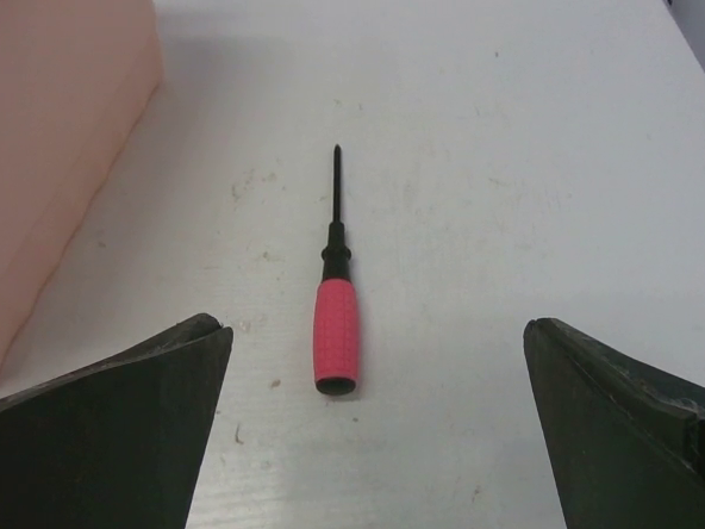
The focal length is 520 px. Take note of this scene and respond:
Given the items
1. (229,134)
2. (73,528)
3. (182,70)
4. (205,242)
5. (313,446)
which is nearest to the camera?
(73,528)

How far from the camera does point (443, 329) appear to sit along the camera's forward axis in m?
0.27

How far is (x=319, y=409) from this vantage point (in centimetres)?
24.5

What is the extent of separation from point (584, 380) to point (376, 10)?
376 millimetres

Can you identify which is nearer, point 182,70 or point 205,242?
point 205,242

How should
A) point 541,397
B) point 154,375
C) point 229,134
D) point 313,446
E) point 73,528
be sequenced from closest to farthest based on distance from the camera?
point 73,528 → point 154,375 → point 541,397 → point 313,446 → point 229,134

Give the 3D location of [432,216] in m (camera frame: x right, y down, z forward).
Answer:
(0.048, -0.028, 0.302)

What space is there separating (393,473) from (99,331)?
163 millimetres

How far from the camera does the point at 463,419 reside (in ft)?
0.79

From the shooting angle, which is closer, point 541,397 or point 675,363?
point 541,397

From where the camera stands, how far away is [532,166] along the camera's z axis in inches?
12.63

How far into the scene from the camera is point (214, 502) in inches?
8.89

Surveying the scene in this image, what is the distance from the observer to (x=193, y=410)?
128 mm

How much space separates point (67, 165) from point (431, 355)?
0.21 meters

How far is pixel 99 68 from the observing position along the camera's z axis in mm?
277

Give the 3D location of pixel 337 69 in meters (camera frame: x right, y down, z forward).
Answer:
(-0.010, -0.139, 0.369)

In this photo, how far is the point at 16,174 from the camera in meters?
0.23

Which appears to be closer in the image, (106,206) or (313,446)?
(313,446)

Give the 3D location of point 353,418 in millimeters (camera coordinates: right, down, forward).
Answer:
(1, 72, 243)

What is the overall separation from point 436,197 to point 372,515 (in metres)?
0.18

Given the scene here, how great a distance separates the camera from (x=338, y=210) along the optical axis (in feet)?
0.99

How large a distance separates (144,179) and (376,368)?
0.18 m

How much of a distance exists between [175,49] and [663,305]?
366 mm
